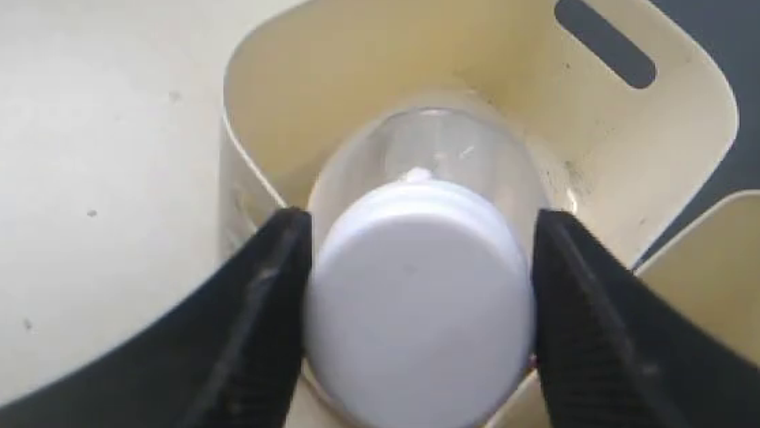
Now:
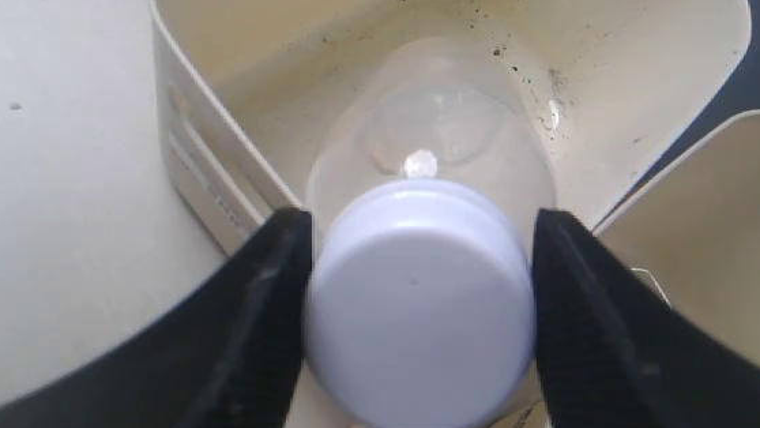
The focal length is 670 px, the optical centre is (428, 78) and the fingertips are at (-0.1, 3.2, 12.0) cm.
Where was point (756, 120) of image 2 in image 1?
[747, 200]
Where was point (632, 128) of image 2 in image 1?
[639, 211]
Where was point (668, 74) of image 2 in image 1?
[668, 161]
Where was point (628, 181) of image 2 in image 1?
[636, 255]
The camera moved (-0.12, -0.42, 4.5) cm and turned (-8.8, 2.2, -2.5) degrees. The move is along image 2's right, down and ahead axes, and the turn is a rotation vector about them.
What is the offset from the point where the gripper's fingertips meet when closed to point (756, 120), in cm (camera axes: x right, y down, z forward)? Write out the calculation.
In image 1: (747, 200)
Lens distortion: small
Without the rotation = (747, 200) rotated by (8.8, -2.2, 2.5) degrees = (708, 107)
Shift in x = 708 - 756 = -48 px
Pixels from centre = 708 - 428 = 280 px
Depth = (focal length × move right - pixels from centre × move ahead) / shift = (670 × (-0.12) - 280 × 4.5) / (-48) = (-80.4 - 1260) / (-48) = -1340.4 / (-48) = 27.9 cm
Right of the camera ≈ 13.5 cm
Down from the camera ≈ 1.7 cm
Offset = (right, down, depth) - fingertips = (13.5, 1.7, 27.9) - (-0.1, 3.2, 12.0) = (13.6, -1.5, 15.9) cm
Between the fingers? no
